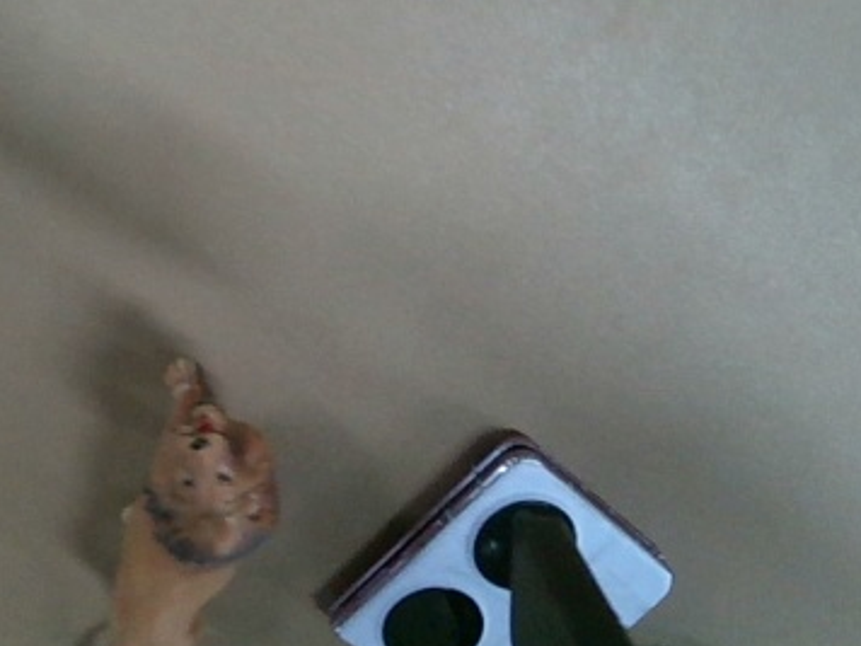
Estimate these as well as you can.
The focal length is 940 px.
Along the gripper's forward direction, how far do the fingertips have left to the phone at (448,618)?
The phone at (448,618) is 109 mm ahead.
If the end effector travels 30 mm straight along where it's pointed, does it stop short of the lion statue at (189,538)? Answer yes or no.
yes
What planar nudge makes the fingers point straight at the phone at (448,618)?
Jog 55 mm right and 66 mm down.
